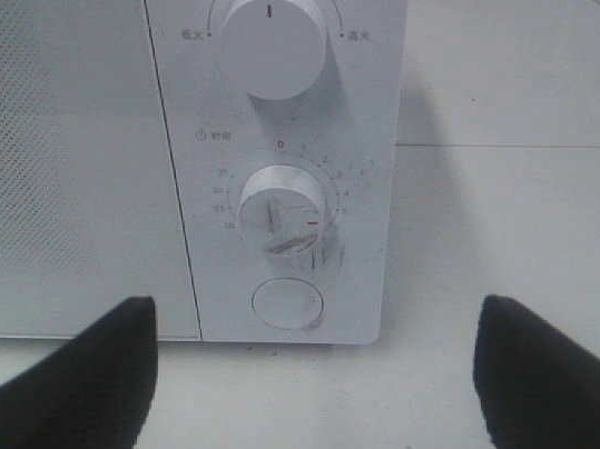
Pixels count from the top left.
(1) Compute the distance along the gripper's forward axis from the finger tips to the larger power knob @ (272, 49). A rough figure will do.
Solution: 0.09 m
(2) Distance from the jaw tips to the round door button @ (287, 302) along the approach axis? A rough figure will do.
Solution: 0.14 m
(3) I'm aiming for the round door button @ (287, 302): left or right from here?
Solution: Left
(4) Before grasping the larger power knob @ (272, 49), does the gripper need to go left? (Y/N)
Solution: Y
